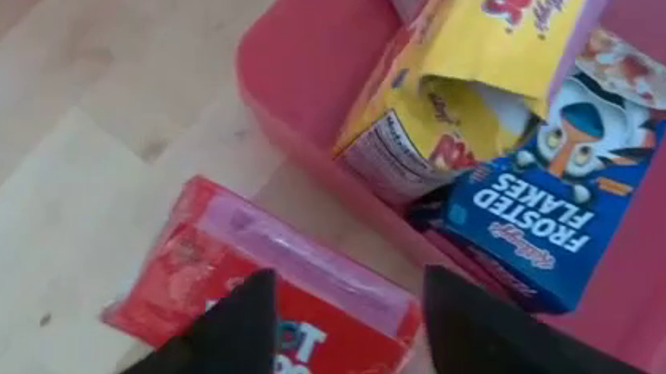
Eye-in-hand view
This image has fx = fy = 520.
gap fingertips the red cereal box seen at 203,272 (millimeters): 34
